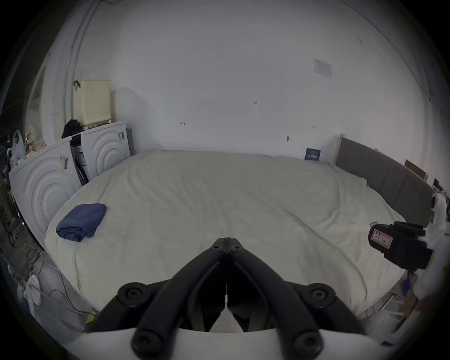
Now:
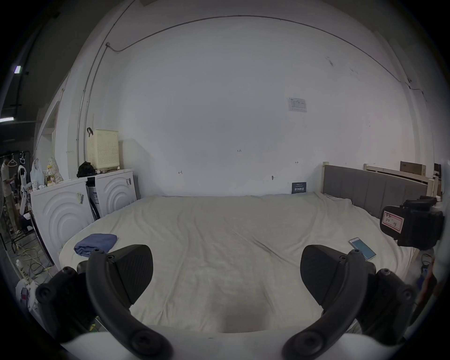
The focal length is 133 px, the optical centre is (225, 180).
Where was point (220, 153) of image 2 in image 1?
[233, 103]
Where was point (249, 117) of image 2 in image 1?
[270, 68]
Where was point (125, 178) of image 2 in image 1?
[117, 132]
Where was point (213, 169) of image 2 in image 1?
[222, 120]
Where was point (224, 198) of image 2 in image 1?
[233, 155]
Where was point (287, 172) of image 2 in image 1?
[304, 136]
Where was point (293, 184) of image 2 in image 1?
[307, 150]
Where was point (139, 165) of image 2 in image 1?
[133, 116]
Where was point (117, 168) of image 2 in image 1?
[108, 121]
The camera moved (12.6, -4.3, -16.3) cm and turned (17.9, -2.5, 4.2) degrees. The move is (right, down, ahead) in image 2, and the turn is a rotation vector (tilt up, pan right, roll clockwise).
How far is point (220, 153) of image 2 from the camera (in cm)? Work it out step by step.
Same point in image 1: (233, 103)
Lens distortion: too large to triangulate
Estimated depth ≈ 133.1 cm
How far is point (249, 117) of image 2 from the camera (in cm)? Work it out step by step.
Same point in image 1: (270, 68)
Lens distortion: too large to triangulate
Estimated depth ≈ 124.4 cm
